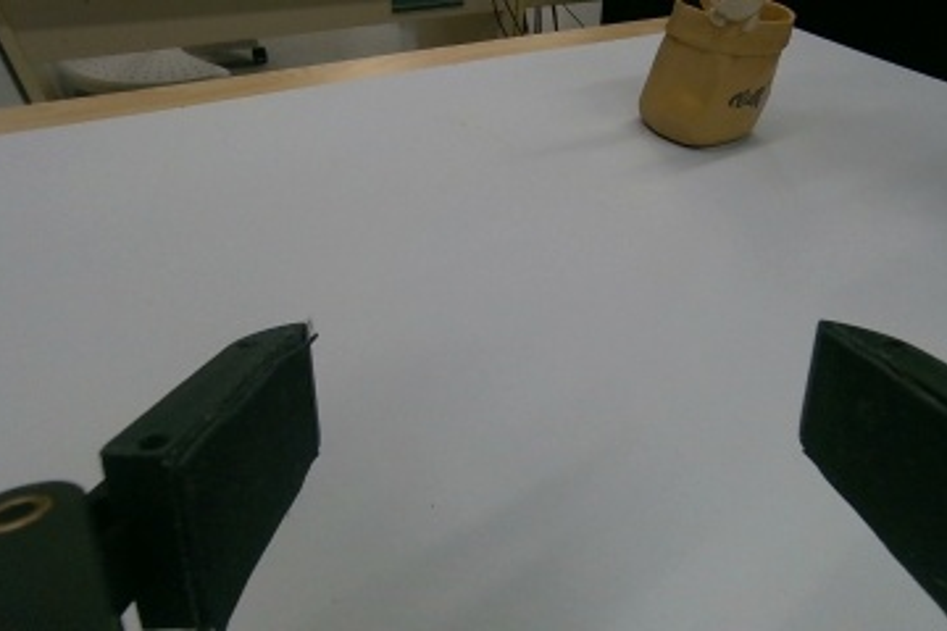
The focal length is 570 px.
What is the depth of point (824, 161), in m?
0.372
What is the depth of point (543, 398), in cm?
21.1
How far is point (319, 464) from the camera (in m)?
0.184
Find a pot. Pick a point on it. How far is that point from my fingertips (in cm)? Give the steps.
Where the fingertips would meet: pixel (548, 353), depth ≈ 11.4 cm
Pot: pixel (714, 74), depth ≈ 34.2 cm
Ahead = object depth - fingertip depth = 34.2 - 11.4 = 22.8 cm
Right of the fingertips ≈ 11.9 cm
Down from the fingertips ≈ -15.3 cm
Straight-line distance = √(ahead² + right² + down²) = √(22.8² + 11.9² + (-15.3)²) = 29.9 cm
